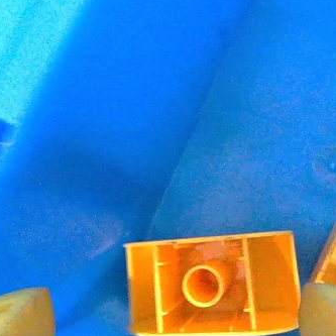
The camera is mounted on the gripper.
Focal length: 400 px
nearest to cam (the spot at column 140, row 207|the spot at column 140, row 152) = spot at column 140, row 152
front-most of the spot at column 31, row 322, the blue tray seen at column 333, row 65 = spot at column 31, row 322
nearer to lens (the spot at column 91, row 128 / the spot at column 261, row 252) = spot at column 91, row 128
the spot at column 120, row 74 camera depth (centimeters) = 10.5
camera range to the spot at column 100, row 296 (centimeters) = 15.5
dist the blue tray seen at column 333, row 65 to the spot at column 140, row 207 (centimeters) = 10.5
